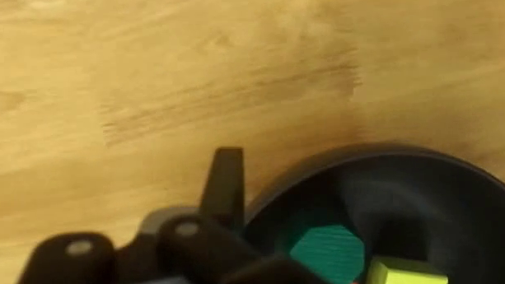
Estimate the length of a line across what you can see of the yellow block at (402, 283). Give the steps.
Physical size: about 4.1 cm
Edges: (366, 283), (447, 283)
Size in pixels = 447 - 366 = 81 px
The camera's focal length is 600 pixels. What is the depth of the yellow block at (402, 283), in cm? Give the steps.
Distance from the camera = focal length * physical size / size in pixels = 600 * 4.1 / 81 = 30.4 cm
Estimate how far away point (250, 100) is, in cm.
31.3
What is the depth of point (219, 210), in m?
0.127
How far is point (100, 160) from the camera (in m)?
0.312
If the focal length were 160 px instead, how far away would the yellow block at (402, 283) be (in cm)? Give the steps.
Distance from the camera = focal length * physical size / size in pixels = 160 * 4.1 / 81 = 8.1 cm
